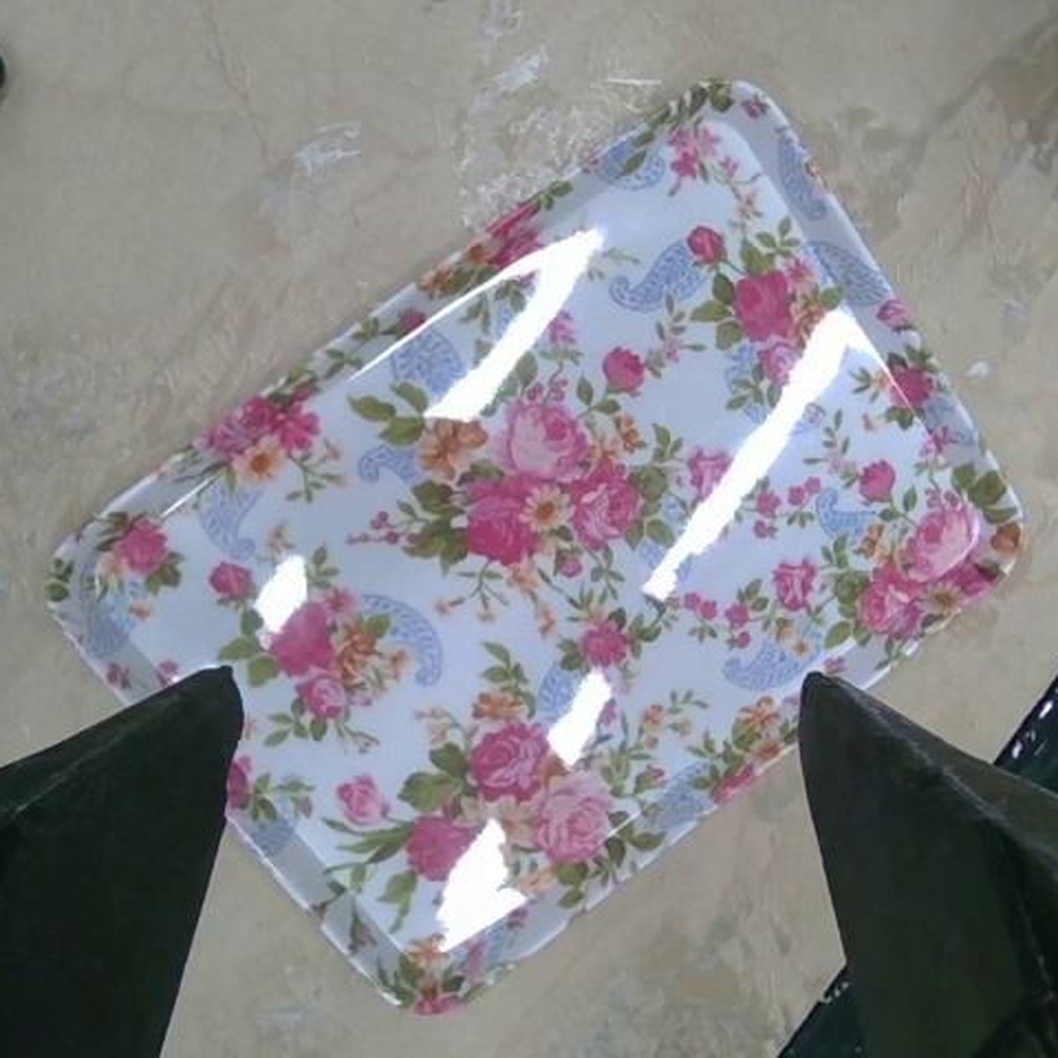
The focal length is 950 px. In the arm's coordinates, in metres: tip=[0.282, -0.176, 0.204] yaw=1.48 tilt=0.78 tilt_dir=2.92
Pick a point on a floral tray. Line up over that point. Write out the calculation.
Floral tray: at (616, 486)
Where the gripper would land: (470, 570)
Gap right in the image ≈ 0.053 m
Gap up in the image ≈ 0.030 m
Image right, in the arm's axes = (cos(yaw), sin(yaw)) = (cos(1.48), sin(1.48)) = (0.091, 0.996)
Image up, in the arm's axes = (-sin(yaw), cos(yaw)) = (-0.996, 0.091)
Move = gap right · image right + gap up · image up = 0.053 · (0.091, 0.996) + 0.030 · (-0.996, 0.091) = (-0.025, 0.056) m
Target = tip + move = (0.282, -0.176) + (-0.025, 0.056) = (0.257, -0.120) m
Distance to move = √((-0.025)² + 0.056²) = 0.061 m
Already lined up (within 0.02 m)? 0.061 ≥ 0.02, so no
